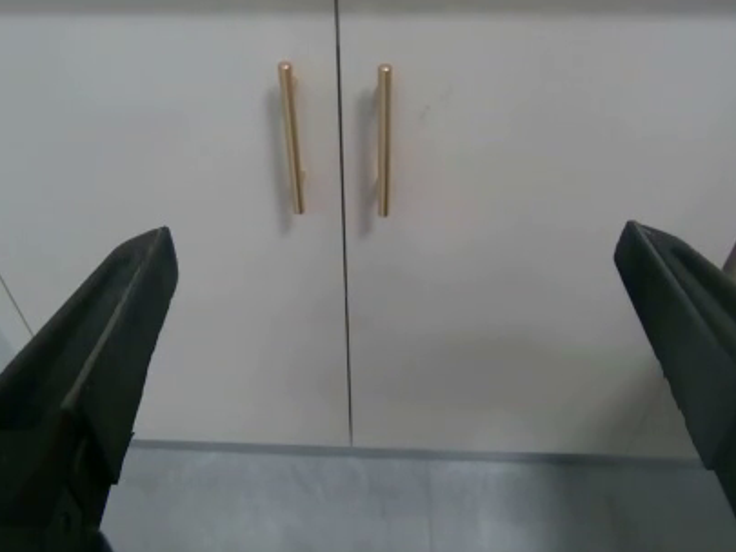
So is point <275, 187> further from the camera than 430 mm, would you say? Answer in JSON. Answer: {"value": true}
Point <575, 231> is how far from the camera (millimeters)? Answer in JSON. Answer: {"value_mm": 619}
Am I right that point <438, 42> is closer to the camera than point <566, 431>, or not? Answer in JSON. Answer: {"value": true}
How far away from the viewer does point <495, 275> sit (millimeters)? Answer in JSON. Answer: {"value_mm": 664}
What depth would a depth sensor at the camera report for point <664, 462> (millimeters)? Answer in JSON. Answer: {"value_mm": 1007}
depth from camera for point <146, 6>
Give it in millimeters. Answer in JSON. Answer: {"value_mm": 465}
I need the actual distance from point <146, 6> to point <566, 431>, not the on-screen one. Give it in millimeters. Answer in JSON. Answer: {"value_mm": 765}
How far from point <575, 231> is point <275, 187> (millimeters)? Answer in JSON. Answer: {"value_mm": 312}
